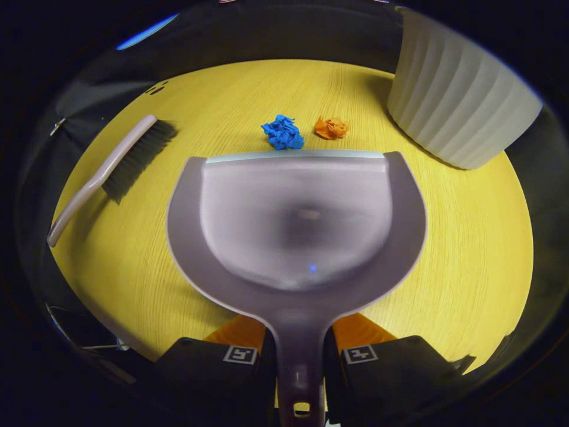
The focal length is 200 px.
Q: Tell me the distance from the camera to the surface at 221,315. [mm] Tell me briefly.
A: 132 mm or so.
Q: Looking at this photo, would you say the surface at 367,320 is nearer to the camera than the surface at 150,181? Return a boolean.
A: True
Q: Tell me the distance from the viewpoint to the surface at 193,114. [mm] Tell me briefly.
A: Approximately 244 mm.
